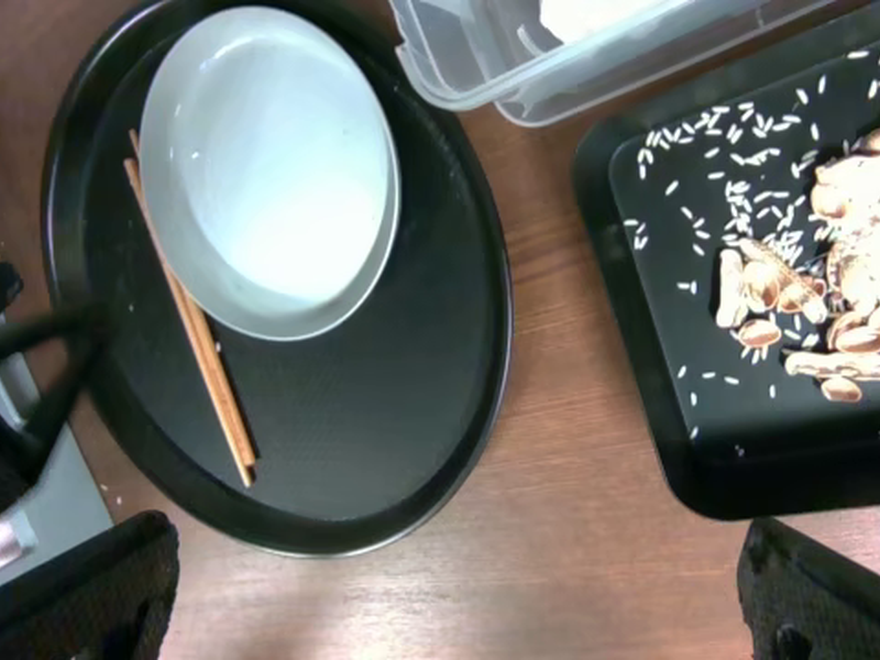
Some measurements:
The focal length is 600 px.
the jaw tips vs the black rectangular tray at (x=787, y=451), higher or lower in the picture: lower
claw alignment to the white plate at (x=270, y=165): 114 millimeters left and 12 millimeters up
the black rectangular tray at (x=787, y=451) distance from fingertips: 250 millimeters
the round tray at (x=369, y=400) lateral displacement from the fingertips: 56 millimeters left
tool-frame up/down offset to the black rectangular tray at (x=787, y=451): 101 millimeters down
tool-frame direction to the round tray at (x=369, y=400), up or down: down
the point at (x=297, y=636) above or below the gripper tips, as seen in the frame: below
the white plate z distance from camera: 360 millimeters
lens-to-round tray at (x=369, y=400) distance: 375 millimeters
